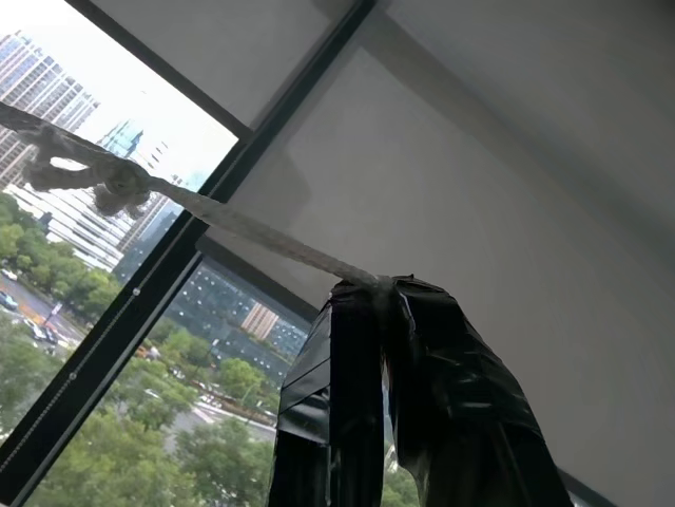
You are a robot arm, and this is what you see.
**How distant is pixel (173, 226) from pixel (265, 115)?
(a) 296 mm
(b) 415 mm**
(a) 296 mm

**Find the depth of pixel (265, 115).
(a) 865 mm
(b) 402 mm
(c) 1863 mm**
(a) 865 mm

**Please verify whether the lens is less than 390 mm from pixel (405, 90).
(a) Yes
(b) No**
(b) No

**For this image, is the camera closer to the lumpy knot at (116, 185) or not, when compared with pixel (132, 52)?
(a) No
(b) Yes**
(b) Yes

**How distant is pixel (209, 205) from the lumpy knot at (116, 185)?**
19 mm

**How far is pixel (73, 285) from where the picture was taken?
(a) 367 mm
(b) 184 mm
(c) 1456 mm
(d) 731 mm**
(d) 731 mm

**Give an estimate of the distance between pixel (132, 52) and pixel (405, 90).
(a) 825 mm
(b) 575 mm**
(b) 575 mm

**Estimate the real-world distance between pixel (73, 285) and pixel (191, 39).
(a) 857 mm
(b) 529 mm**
(b) 529 mm

